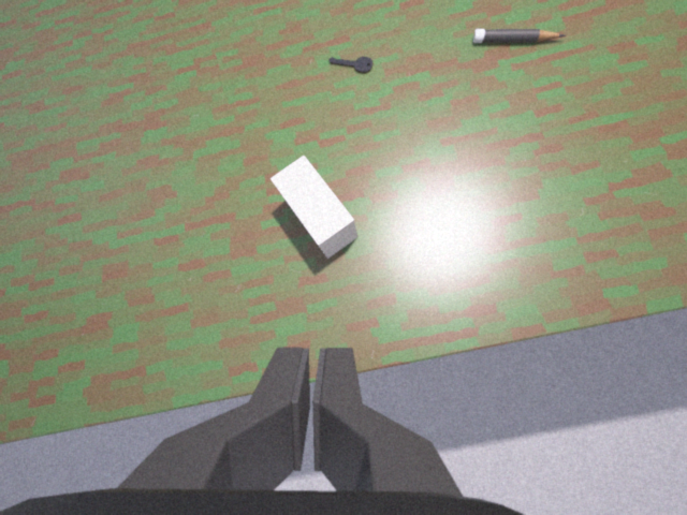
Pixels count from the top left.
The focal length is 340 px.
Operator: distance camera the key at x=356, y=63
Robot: ~0.388 m
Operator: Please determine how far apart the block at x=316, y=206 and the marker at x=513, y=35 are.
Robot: ~0.285 m
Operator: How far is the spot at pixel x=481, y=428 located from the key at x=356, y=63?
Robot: ~0.935 m
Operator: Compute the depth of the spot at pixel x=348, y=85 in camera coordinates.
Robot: ~0.387 m
